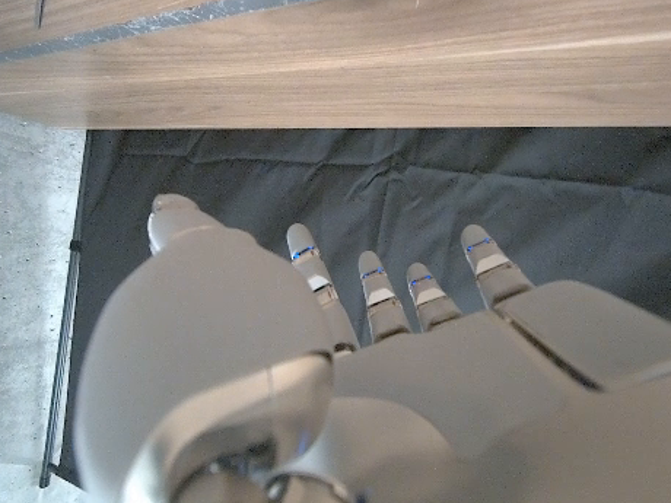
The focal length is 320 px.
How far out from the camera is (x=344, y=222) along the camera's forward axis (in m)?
0.527

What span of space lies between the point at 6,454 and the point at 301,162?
0.983m

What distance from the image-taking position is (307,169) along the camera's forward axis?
54.6cm

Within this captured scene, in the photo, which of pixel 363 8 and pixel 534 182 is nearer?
pixel 363 8

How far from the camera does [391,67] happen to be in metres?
0.323

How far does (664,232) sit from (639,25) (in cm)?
26.7

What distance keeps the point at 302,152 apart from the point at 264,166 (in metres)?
0.077

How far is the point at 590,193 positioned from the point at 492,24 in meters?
0.274

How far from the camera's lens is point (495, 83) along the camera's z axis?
32.5 centimetres

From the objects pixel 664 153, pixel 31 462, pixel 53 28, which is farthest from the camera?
pixel 31 462

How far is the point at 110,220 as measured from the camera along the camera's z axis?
0.763 metres

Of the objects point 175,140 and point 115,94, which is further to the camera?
point 175,140

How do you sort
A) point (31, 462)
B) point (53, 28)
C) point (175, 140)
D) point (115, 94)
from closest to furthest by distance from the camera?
point (53, 28)
point (115, 94)
point (175, 140)
point (31, 462)

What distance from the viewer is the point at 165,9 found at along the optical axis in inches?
11.08

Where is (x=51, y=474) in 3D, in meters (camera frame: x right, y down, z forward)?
(-0.778, 0.563, 0.872)

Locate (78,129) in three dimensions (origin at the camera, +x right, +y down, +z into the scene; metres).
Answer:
(-0.605, -0.264, 0.762)

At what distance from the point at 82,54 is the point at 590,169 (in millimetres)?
629

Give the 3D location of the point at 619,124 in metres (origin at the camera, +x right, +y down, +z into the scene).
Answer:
(0.320, -0.131, 0.372)

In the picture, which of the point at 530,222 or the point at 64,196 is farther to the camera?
the point at 64,196

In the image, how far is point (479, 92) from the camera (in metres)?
0.344

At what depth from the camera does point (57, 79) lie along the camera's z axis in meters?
0.478

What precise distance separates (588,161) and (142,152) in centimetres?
79.5

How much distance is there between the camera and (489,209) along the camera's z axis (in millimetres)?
452
